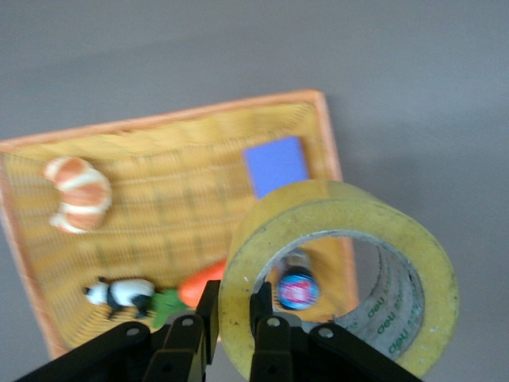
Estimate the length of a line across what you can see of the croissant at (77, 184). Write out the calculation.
Actual size ≈ 9.5 cm
Opposite edges: (74, 157), (84, 232)
Size in the image = sqrt((84 - 74)^2 + (232 - 157)^2) = 76 px
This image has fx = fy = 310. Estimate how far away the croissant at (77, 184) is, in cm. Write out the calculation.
Distance from the camera = focal length * actual size / size in the image = 310 * 9.5 / 76 = 38.8 cm
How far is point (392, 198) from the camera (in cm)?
41.6
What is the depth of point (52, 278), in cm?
40.2
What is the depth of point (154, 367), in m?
0.086
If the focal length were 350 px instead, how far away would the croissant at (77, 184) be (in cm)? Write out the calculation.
Distance from the camera = focal length * actual size / size in the image = 350 * 9.5 / 76 = 43.8 cm
